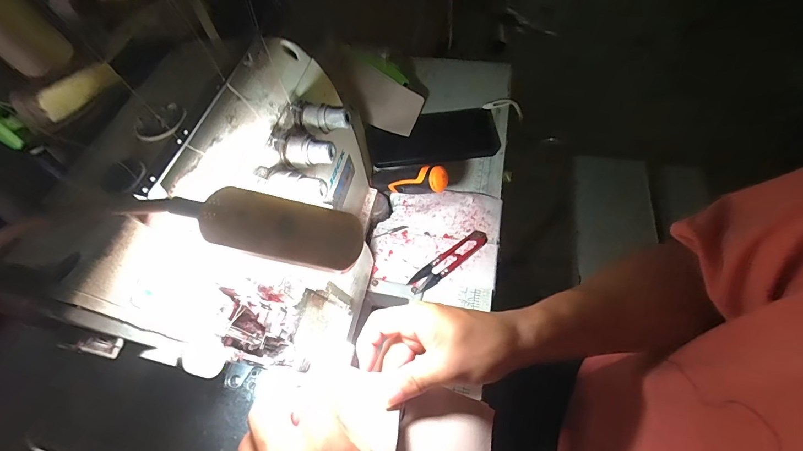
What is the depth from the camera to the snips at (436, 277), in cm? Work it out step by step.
Edge pixels: (410, 290), (485, 233)
Actual size across the line of sight ≈ 10.6 cm
Size in the image = √((485 − 410)² + (290 − 233)²) = 94 px
Focal length ≈ 360 px
Depth = focal length × actual size ÷ size in the image = 360 × 10.6 ÷ 94 = 40.6 cm
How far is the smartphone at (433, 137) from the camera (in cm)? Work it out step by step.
Edge pixels: (367, 147), (496, 129)
Actual size across the line of sight ≈ 18.0 cm
Size in the image = √((496 − 367)² + (147 − 129)²) = 130 px
Depth = focal length × actual size ÷ size in the image = 360 × 18.0 ÷ 130 = 49.8 cm
